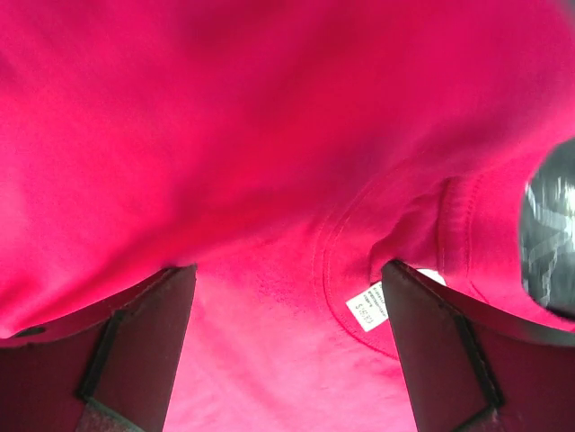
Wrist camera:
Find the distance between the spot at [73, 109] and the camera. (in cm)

11.1

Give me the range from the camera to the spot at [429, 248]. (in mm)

139

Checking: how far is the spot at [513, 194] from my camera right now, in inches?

5.0

